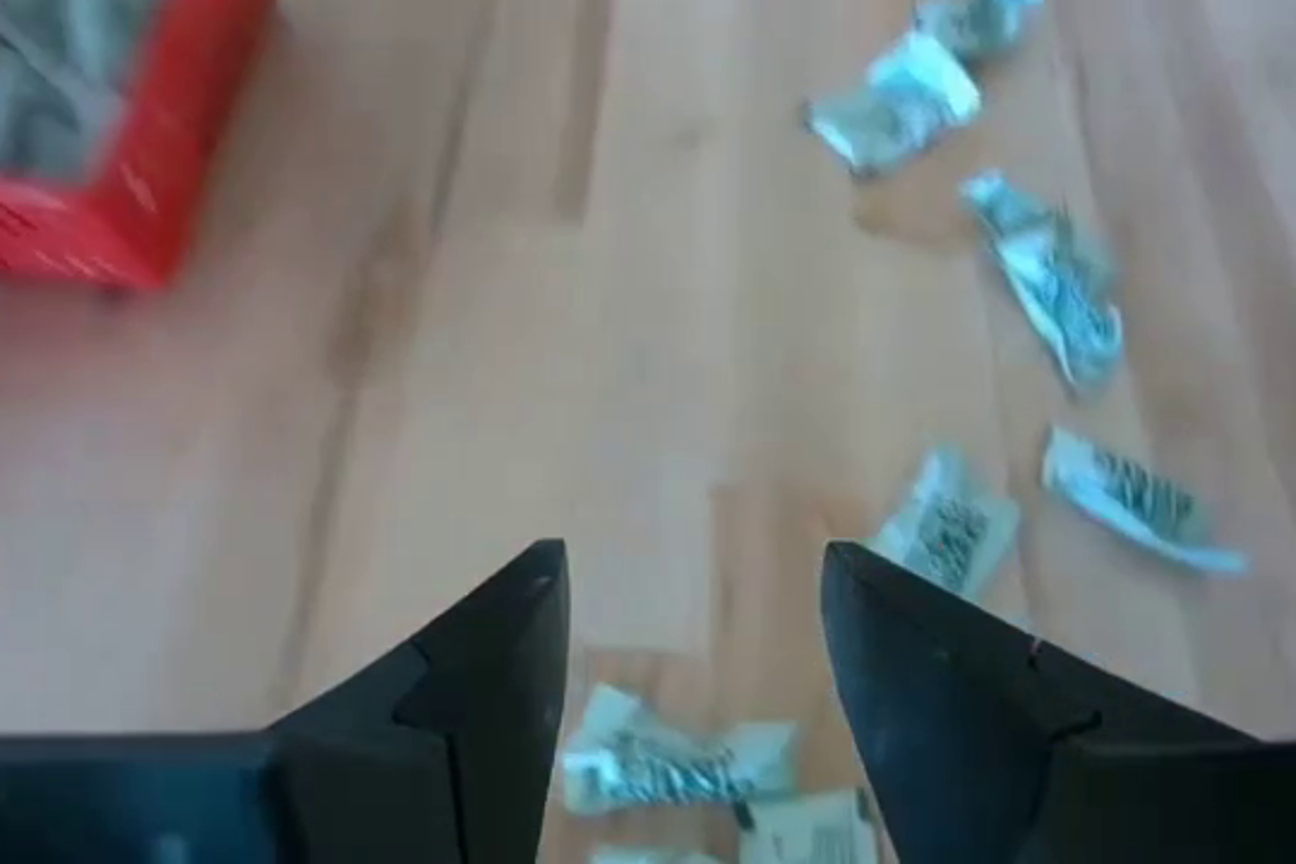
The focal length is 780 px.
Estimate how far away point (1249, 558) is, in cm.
22.2
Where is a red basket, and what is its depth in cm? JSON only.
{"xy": [97, 231], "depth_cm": 17.7}
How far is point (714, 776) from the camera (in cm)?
17.6
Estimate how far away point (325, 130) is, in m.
0.245
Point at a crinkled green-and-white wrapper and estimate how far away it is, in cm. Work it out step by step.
Position in the image: (1126, 495)
Endpoints: (1045, 453), (1246, 561)
Apparent size = √((1246 − 1045)² + (561 − 453)²) = 228 px
Physical size ≈ 6.6 cm
Depth = focal length × physical size / apparent size = 780 × 6.6 / 228 = 22.6 cm
